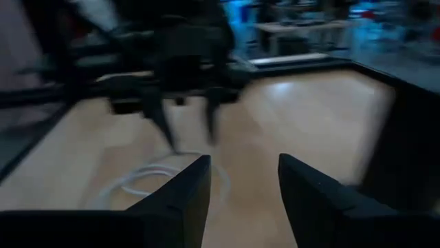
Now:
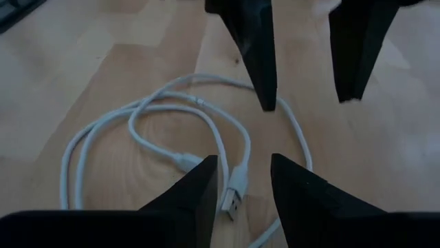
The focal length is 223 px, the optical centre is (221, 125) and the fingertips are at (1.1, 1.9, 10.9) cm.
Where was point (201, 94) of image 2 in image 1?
[164, 162]
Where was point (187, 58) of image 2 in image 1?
[151, 145]
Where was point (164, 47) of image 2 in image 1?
[136, 143]
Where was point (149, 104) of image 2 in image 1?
[136, 174]
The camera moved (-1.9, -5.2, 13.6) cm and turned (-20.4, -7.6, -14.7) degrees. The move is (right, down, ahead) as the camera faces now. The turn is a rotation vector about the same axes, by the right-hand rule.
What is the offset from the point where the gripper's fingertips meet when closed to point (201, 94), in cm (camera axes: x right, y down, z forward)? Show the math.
Same point in image 1: (164, 162)
Lens distortion: small
Corrected for the turn = (164, 162) rotated by (20.4, 7.6, 14.7) degrees = (197, 71)
Parallax in y = 71 - 94 = -23 px
Pixels from centre = 71 - 125 = -54 px
Depth = (focal length * move down - pixels from centre * move ahead) / parallax = (223 * (-5.2) - (-54) * 13.6) / (-23) = (-1159.6 - (-734.4)) / (-23) = -425.2 / (-23) = 18.5 cm
Right of the camera = (x - centre x) * depth / focal length = (201 - 221) * 18.5 / 223 = -1.7 cm
Down from the camera = (y - centre y) * depth / focal length = (94 - 125) * 18.5 / 223 = -2.6 cm
From the fingertips = (right, down, depth) - fingertips = (-1.7, -2.6, 18.5) - (1.1, 1.9, 10.9) = (-2.8, -4.5, 7.6) cm
Between the fingers? no
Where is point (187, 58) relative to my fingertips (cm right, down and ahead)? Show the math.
Same point in image 1: (151, 145)
Lens distortion: small
Corrected for the turn = (151, 145) rotated by (20.4, 7.6, 14.7) degrees = (188, 50)
Parallax in y = 50 - 58 = -8 px, too small to triangulate
Depth ≈ 21.9 cm
Right of the camera = (x - centre x) * depth / focal length = (187 - 221) * 21.9 / 223 = -3.3 cm
Down from the camera = (y - centre y) * depth / focal length = (58 - 125) * 21.9 / 223 = -6.6 cm
From the fingertips = (right, down, depth) - fingertips = (-3.3, -6.6, 21.9) - (1.1, 1.9, 10.9) = (-4.4, -8.5, 11.0) cm
Between the fingers? no
